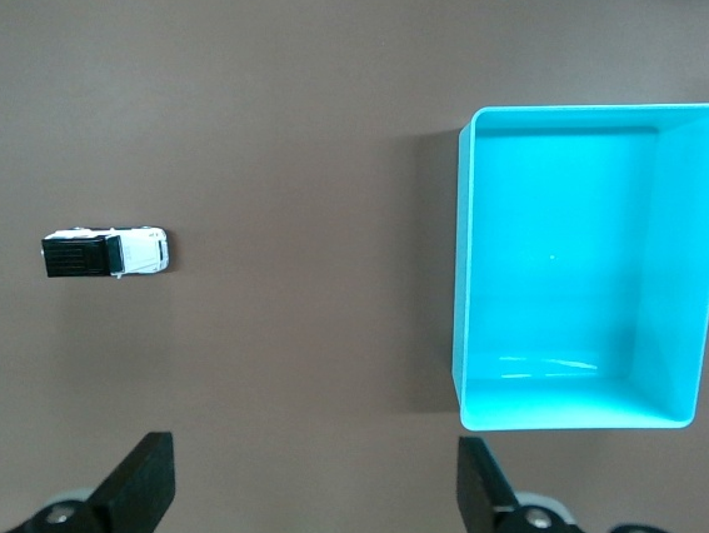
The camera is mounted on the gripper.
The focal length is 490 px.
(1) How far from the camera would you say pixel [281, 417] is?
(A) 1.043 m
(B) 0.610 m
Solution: (B)
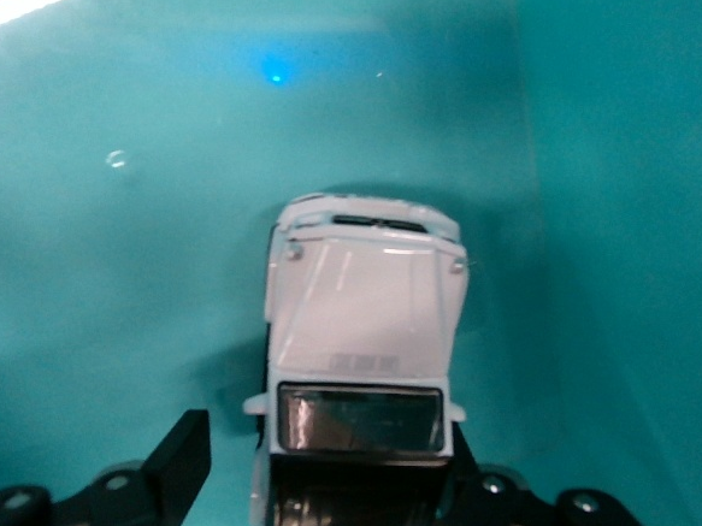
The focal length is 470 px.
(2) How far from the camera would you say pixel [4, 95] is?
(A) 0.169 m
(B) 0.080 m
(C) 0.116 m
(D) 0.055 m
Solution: (C)
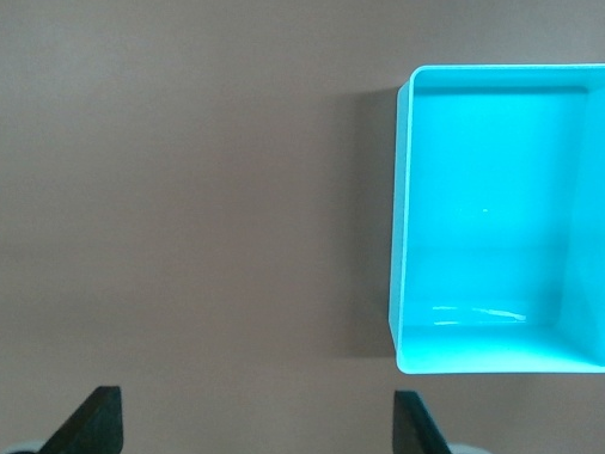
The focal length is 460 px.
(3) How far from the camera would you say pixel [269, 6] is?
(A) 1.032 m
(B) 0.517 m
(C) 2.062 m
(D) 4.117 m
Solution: (B)
